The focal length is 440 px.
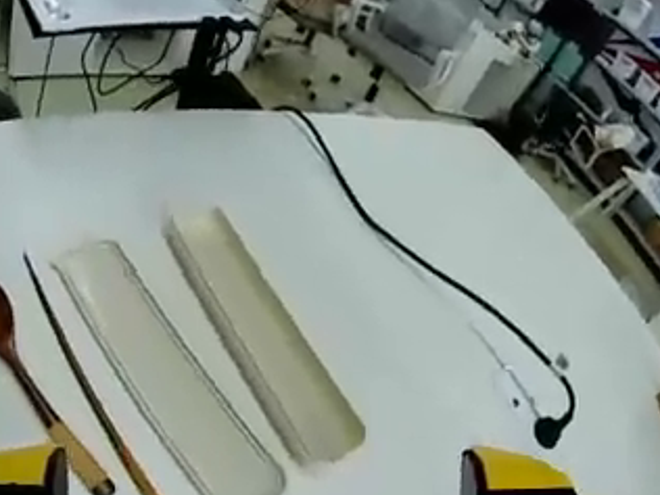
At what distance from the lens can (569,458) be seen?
0.416 meters

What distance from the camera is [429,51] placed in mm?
2303

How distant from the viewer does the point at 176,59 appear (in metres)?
1.958

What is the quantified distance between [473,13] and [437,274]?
7.960 ft

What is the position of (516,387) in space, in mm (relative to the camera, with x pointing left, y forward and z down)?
(-215, 449, 152)

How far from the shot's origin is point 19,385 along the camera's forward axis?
22.4cm

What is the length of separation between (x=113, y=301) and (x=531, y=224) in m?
0.726

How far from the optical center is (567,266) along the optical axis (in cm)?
74.0

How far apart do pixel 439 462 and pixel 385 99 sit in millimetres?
2897

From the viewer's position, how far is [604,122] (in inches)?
151.23

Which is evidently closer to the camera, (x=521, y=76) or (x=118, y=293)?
(x=118, y=293)

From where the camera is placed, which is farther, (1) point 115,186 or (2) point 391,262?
(2) point 391,262

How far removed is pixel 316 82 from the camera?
8.651 ft

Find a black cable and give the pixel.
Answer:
(431, 272)

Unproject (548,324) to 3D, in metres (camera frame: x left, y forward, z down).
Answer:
(-0.315, 0.571, 0.105)

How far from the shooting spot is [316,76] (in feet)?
8.781

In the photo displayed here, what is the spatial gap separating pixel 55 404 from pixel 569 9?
16.013 feet

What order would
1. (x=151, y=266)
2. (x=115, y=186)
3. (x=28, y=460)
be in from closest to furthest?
1. (x=28, y=460)
2. (x=151, y=266)
3. (x=115, y=186)

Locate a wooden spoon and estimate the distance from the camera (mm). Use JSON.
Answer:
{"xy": [21, 368], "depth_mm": 228}
